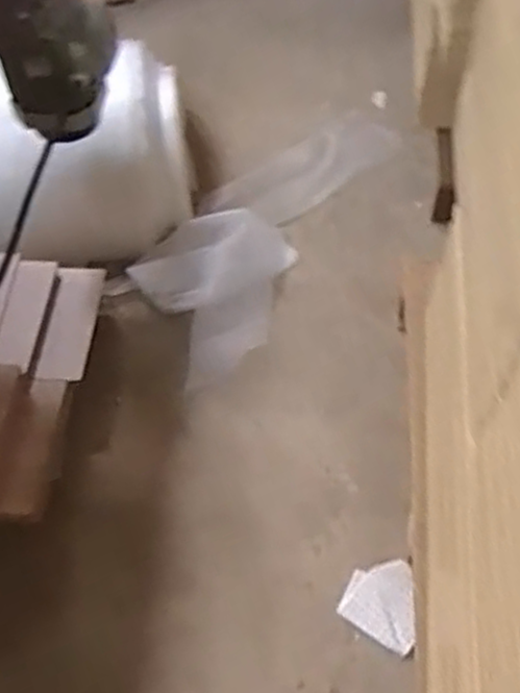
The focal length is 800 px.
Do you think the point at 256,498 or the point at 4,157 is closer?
the point at 256,498

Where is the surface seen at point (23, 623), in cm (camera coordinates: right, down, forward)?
(-39.7, 46.5, 135.7)

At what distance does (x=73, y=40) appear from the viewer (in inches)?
50.09

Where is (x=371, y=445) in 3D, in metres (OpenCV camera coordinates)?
(0.204, 0.180, 1.453)

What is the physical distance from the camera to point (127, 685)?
1291mm

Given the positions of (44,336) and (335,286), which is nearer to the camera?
(44,336)

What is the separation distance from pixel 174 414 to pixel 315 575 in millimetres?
403

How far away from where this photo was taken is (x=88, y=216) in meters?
1.773

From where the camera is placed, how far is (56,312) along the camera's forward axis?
1487mm

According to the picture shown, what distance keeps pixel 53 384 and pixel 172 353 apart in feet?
0.832

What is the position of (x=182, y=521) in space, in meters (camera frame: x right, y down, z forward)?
(-0.138, 0.313, 1.435)

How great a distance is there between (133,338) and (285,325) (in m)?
0.304

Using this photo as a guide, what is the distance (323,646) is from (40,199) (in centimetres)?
106.7

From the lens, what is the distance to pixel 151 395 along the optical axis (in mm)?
1546

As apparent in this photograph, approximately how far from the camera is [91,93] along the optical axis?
132.2 cm

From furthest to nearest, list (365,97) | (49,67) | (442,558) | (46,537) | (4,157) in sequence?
(365,97)
(4,157)
(46,537)
(49,67)
(442,558)

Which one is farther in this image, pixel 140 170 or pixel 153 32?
pixel 153 32

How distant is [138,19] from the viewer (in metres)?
2.087

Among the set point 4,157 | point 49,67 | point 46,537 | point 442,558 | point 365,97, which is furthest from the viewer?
point 365,97

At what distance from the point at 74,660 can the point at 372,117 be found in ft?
4.516

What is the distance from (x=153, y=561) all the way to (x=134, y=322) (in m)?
0.477

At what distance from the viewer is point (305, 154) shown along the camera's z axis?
185.4 centimetres

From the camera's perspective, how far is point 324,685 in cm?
125.2
